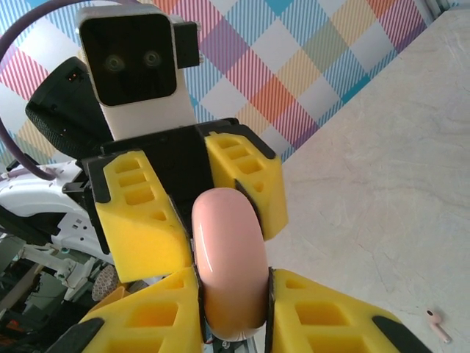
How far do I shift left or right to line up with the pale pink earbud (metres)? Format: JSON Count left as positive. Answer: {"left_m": -0.216}
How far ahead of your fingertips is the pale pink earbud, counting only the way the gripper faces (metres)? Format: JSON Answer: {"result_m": 0.141}
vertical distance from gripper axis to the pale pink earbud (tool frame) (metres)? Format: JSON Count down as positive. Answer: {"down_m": 0.199}
